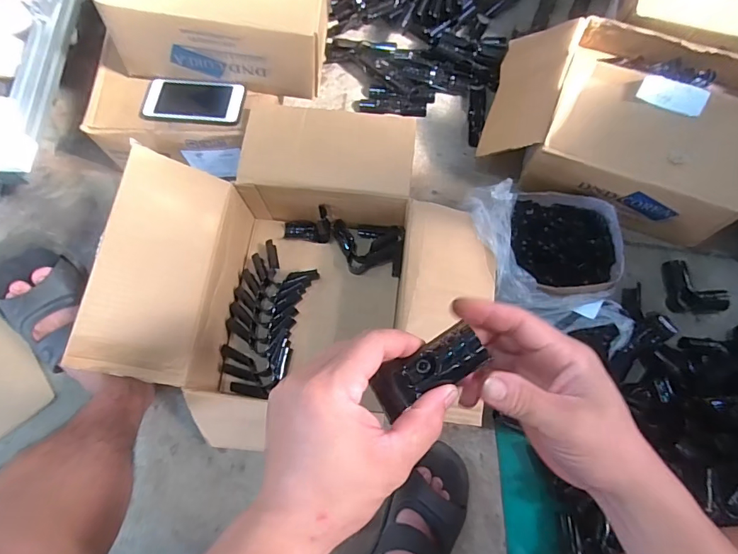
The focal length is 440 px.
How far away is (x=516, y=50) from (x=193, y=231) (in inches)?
26.86

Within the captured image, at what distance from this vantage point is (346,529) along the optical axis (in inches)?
9.71

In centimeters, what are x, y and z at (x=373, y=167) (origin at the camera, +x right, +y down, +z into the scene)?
(0.6, -16.9, 68.1)

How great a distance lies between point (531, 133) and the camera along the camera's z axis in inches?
27.82

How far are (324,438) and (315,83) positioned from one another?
0.658m

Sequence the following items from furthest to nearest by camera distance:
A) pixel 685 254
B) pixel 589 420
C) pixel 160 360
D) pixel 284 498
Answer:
pixel 685 254
pixel 160 360
pixel 589 420
pixel 284 498

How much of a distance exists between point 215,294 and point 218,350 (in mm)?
92

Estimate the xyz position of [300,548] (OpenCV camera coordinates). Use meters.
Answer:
(-0.037, 0.144, 0.235)

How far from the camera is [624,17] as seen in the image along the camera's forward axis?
0.794 meters

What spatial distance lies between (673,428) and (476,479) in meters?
0.273

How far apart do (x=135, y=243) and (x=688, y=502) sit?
59.7 cm

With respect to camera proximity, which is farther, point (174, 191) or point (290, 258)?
point (290, 258)

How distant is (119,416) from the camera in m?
0.528

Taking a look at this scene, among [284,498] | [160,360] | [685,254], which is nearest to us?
[284,498]

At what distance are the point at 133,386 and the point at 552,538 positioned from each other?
61.3cm

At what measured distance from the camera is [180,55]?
69.8 centimetres

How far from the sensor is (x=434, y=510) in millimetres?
597

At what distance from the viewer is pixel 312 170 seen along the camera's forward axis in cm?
69.2

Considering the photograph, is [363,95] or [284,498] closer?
[284,498]

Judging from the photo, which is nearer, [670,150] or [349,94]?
[670,150]

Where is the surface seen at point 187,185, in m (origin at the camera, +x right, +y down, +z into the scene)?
(-0.250, -0.126, 0.610)

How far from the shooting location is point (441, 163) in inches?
32.86

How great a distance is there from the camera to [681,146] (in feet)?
2.115
